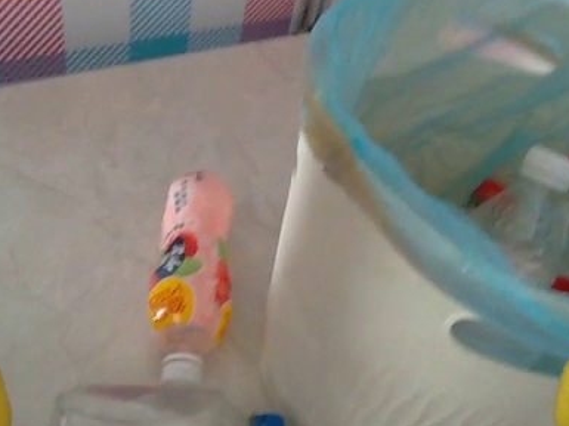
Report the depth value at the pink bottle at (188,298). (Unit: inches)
~17.7 in
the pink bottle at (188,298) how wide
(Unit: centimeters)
~6.3 cm
